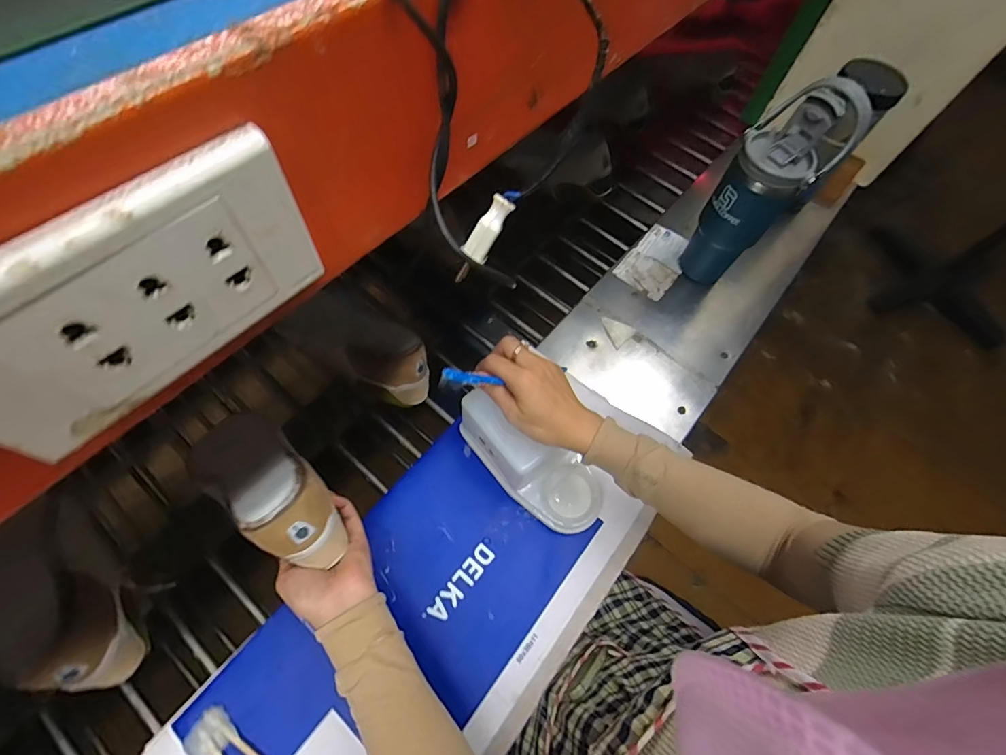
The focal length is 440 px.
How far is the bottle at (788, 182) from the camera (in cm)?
59.6
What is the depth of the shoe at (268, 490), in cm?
47.7
